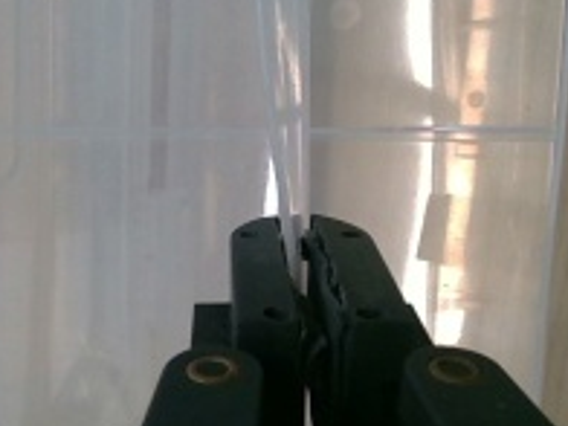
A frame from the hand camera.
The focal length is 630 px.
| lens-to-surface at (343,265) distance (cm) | 9.6 |
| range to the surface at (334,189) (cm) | 30.5 |
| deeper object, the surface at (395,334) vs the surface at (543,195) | surface at (543,195) |
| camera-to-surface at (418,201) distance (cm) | 28.9 |
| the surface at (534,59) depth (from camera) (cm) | 26.5 |
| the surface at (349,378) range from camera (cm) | 8.1 |
